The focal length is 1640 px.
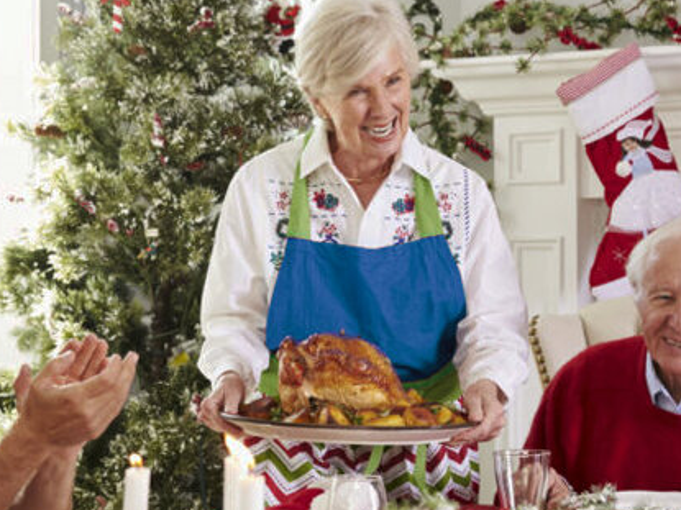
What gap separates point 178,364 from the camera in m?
4.51

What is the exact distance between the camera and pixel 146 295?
15.0 feet

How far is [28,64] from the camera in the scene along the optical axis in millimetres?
5089

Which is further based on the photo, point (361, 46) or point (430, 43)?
point (430, 43)

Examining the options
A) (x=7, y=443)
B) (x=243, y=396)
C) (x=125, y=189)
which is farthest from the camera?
(x=125, y=189)

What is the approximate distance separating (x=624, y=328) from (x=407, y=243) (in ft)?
2.48

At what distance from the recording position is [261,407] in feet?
8.05

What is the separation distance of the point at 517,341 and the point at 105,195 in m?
1.80

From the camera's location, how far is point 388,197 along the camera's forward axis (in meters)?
2.98

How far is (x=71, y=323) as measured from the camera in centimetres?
453

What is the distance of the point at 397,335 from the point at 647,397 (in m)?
0.45

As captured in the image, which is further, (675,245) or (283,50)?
(283,50)

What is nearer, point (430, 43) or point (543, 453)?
point (543, 453)

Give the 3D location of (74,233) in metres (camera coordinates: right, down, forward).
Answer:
(-0.74, -0.06, 4.52)

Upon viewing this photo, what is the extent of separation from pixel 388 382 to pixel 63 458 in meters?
0.54

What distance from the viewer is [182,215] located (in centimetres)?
442

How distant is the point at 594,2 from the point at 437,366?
1.86 metres

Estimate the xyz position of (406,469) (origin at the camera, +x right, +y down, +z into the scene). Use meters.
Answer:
(0.11, 0.36, 2.73)

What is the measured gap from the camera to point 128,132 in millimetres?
4510

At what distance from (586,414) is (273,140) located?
1829mm

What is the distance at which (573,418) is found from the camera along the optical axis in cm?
295

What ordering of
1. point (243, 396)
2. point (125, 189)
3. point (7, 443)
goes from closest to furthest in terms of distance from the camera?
point (7, 443) → point (243, 396) → point (125, 189)

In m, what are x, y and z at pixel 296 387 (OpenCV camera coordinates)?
(-0.07, 0.20, 2.45)
